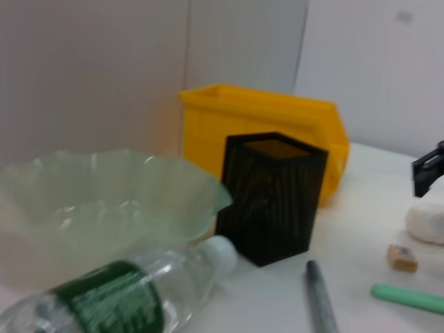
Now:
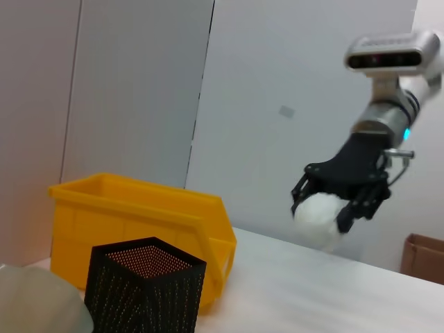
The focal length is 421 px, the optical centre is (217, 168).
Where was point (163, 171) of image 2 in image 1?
[272, 84]
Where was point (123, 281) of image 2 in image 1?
[255, 163]
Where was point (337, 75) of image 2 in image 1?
out of view
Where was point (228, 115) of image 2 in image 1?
[340, 22]
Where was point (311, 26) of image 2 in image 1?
out of view
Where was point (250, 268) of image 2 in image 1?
[362, 174]
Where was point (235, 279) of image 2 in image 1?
[347, 183]
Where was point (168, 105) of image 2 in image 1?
[278, 14]
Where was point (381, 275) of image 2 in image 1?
out of view
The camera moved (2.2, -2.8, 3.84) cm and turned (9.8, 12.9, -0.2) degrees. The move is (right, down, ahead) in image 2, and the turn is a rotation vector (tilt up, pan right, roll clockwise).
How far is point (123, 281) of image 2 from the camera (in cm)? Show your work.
In image 1: (255, 163)
Lens distortion: small
Corrected for the turn = (255, 163) rotated by (-9.8, -12.9, 0.2) degrees = (159, 236)
Disparity in y = 236 - 281 = -45 px
Pixels from centre = 236 - 168 = 68 px
Depth = (focal length × move down - pixels from centre × move ahead) / disparity = (421 × (-2.8) - 68 × 3.84) / (-45) = (-1178.8 - 261.12) / (-45) = -1439.92 / (-45) = 32.0 cm
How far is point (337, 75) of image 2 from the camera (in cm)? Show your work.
In image 1: out of view, so can't triangulate
Estimated depth ≈ 82.8 cm
